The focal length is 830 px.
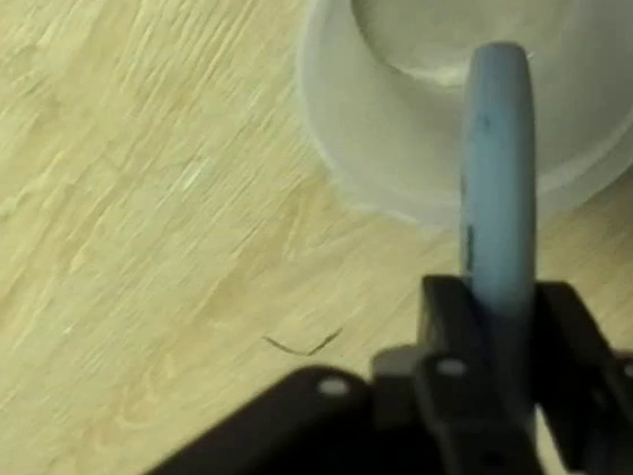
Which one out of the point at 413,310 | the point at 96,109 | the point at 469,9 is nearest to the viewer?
the point at 469,9

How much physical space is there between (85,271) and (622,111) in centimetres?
23.5

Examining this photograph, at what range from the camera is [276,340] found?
394 mm

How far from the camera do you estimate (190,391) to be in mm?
413

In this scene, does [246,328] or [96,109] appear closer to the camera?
[96,109]

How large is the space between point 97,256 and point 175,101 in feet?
0.280

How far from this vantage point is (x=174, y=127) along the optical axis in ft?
1.104

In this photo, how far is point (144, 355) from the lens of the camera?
15.83 inches

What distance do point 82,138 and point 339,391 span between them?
0.248 metres

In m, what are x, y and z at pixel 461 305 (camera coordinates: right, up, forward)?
(0.027, -0.013, 0.155)

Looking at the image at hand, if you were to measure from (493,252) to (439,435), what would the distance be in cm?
6.1

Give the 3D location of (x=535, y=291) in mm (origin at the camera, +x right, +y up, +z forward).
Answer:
(43, -11, 164)

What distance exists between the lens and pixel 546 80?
313 millimetres

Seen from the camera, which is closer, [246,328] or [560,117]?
[560,117]

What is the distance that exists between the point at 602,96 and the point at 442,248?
0.094 metres

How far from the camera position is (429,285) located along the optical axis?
0.538 ft

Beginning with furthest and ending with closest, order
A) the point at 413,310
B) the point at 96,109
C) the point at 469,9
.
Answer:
the point at 413,310, the point at 96,109, the point at 469,9

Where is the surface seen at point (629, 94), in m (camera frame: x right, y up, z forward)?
(0.112, 0.051, 0.300)

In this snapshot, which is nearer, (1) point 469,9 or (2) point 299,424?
(2) point 299,424

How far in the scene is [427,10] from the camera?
0.305 m

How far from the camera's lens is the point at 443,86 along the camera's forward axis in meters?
0.319

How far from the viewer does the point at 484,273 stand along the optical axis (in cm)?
15.9

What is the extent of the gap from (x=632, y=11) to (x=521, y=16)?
38mm
